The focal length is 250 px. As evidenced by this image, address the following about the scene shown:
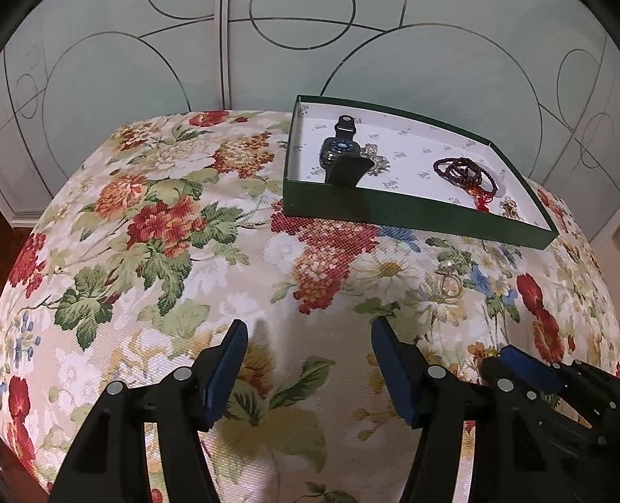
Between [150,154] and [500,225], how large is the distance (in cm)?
39.6

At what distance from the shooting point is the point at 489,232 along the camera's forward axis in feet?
0.65

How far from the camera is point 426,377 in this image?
0.227 ft

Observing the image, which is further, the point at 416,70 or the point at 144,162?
the point at 416,70

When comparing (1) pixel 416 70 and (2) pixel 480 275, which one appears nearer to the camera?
(2) pixel 480 275

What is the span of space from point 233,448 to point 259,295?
9.4 cm

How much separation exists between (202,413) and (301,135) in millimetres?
291

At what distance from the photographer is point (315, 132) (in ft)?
0.95

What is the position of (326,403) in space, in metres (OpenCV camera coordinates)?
(0.009, 0.082, 0.117)

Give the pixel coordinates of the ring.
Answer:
[450, 284]

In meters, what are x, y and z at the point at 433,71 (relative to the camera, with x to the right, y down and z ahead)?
(0.194, -0.287, 0.283)

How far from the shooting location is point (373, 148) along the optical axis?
279 mm

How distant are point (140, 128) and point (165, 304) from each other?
0.33m

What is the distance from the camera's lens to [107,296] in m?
0.14

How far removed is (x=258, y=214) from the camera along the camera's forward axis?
19.5 centimetres

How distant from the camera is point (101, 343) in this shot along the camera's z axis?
11.6cm

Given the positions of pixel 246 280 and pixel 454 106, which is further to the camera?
pixel 454 106

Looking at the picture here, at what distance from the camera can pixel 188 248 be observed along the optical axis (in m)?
0.17
